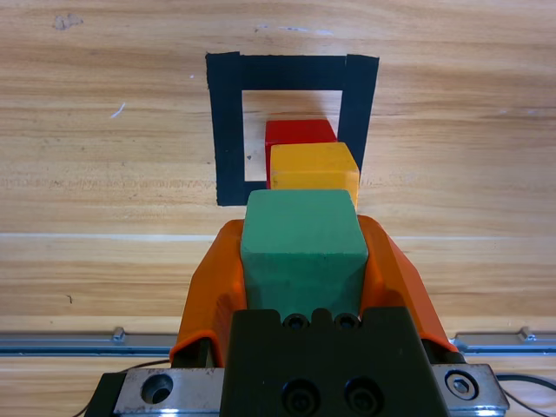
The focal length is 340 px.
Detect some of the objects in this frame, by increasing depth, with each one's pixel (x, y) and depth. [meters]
1. yellow block: [325, 165], 0.159 m
2. red block: [309, 130], 0.205 m

